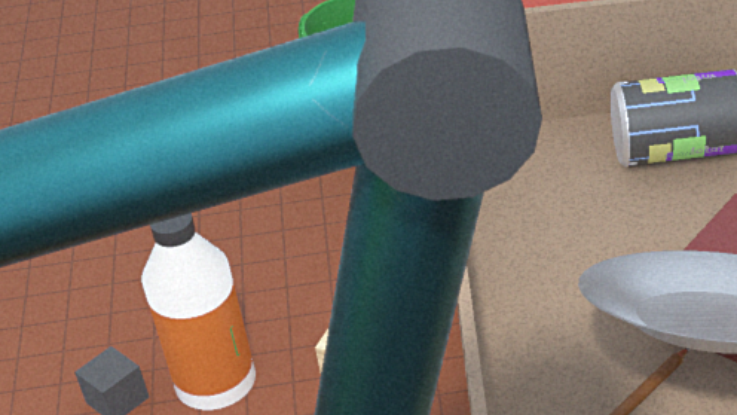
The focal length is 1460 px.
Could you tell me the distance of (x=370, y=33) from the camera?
499 mm

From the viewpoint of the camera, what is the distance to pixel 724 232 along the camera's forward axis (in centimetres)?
110.7

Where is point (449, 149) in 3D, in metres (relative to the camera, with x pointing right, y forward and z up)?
(0.027, 0.495, 0.020)

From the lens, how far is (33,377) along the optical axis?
3.822 ft

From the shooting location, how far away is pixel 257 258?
1242 millimetres

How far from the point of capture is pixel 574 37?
128.0 cm

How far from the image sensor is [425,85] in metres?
0.478

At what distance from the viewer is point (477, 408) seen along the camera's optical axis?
92.2 centimetres

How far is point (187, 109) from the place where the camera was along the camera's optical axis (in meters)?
0.514
